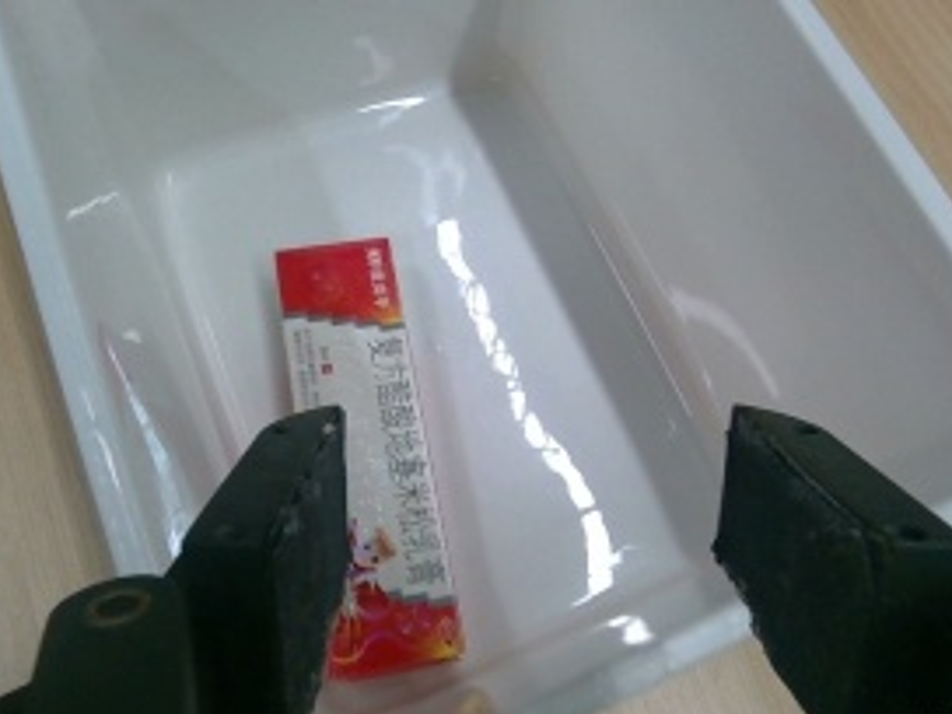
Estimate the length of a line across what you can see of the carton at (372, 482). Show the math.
Actual span ≈ 13.9 cm
Opposite edges: (339, 242), (399, 668)
Apparent span = √((399 − 339)² + (668 − 242)²) = 430 px
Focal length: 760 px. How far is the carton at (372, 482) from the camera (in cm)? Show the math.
Depth = focal length × actual span / apparent span = 760 × 13.9 / 430 = 24.6 cm
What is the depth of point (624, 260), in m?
0.297
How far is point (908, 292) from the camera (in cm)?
17.6
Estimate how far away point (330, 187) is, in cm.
29.7
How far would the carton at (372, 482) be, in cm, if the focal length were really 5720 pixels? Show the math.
Depth = focal length × actual span / apparent span = 5720 × 13.9 / 430 = 184.9 cm
